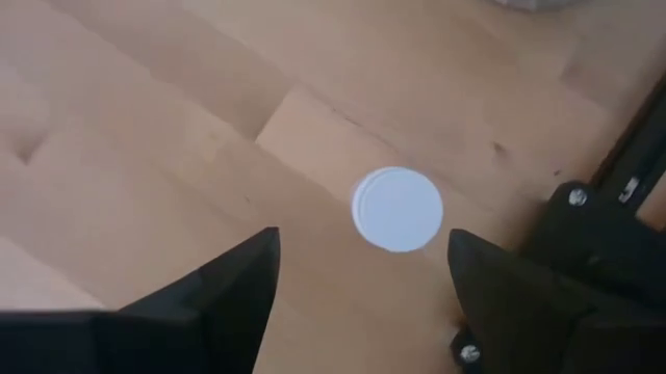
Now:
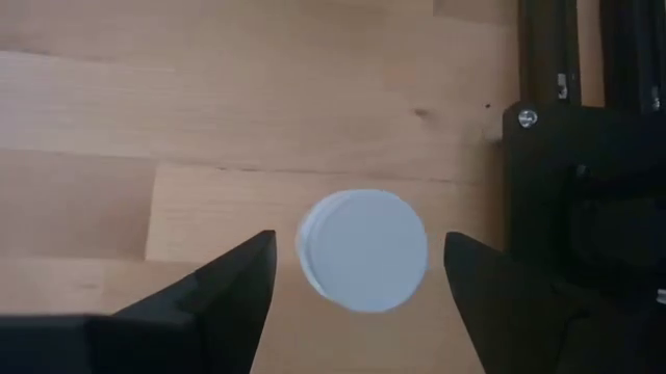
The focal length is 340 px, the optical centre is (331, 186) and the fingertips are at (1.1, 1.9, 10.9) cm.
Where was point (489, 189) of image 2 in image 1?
[514, 233]
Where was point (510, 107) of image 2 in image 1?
[569, 182]
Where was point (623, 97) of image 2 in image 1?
out of view
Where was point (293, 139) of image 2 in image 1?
[394, 117]
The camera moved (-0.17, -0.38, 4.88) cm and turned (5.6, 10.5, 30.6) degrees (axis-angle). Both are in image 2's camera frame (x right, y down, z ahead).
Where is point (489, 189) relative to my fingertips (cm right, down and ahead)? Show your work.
Match in image 1: (514, 233)
Lens distortion: small
With the camera's turn undone = (514, 233) rotated by (-5.6, -10.5, -30.6) degrees = (450, 183)
Shift in x = 450 - 489 = -39 px
Pixels from centre = 450 - 331 = 119 px
Depth = (focal length · move right - pixels from centre · move ahead) / shift = (340 · (-0.17) - 119 · 4.88) / (-39) = (-57.8 - 580.72) / (-39) = -638.52 / (-39) = 16.4 cm
Right of the camera = (x - centre x) · depth / focal length = (489 - 331) · 16.4 / 340 = 7.6 cm
Down from the camera = (y - centre y) · depth / focal length = (189 - 186) · 16.4 / 340 = 0.1 cm
Offset = (right, down, depth) - fingertips = (7.6, 0.1, 16.4) - (1.1, 1.9, 10.9) = (6.5, -1.8, 5.5) cm
Is that point where the fingertips would close? no
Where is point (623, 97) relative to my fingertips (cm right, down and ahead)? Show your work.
Match in image 1: out of view, so can't triangulate
Depth ≈ 16.9 cm
Right of the camera ≈ 14.8 cm
Down from the camera ≈ -4.5 cm
Offset = (right, down, depth) - fingertips = (14.8, -4.5, 16.9) - (1.1, 1.9, 10.9) = (13.7, -6.4, 6.0) cm
Is that point where the fingertips would close? no
